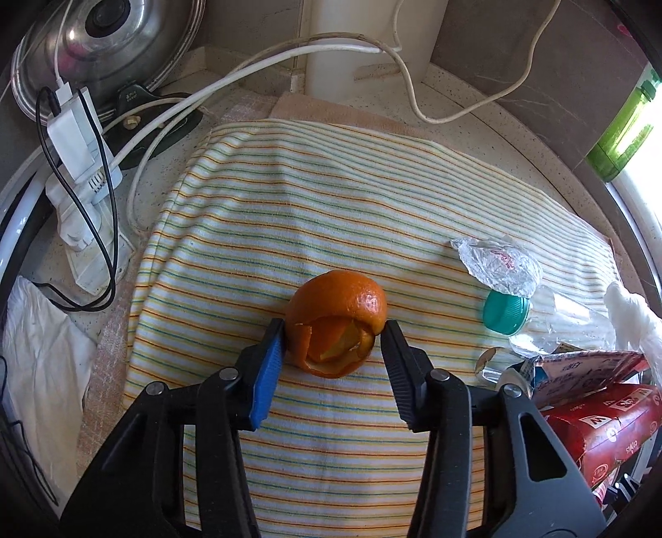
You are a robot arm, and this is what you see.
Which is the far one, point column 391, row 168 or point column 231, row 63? point column 231, row 63
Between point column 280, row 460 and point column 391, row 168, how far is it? 0.227 m
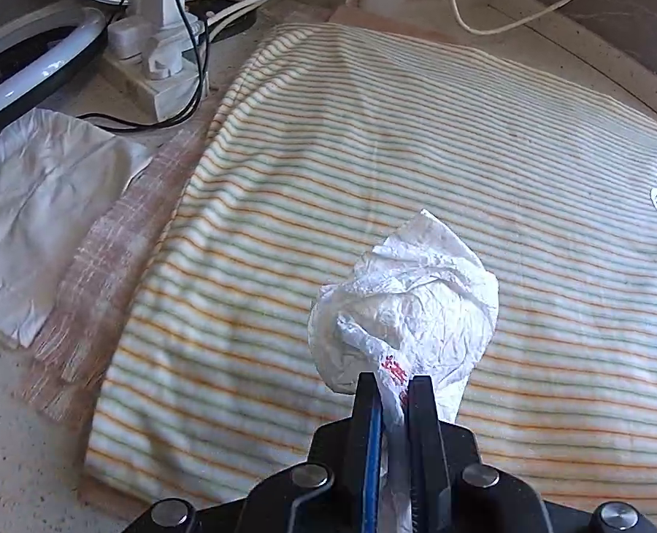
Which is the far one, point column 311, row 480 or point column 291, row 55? point column 291, row 55
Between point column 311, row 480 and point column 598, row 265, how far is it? 0.286 m
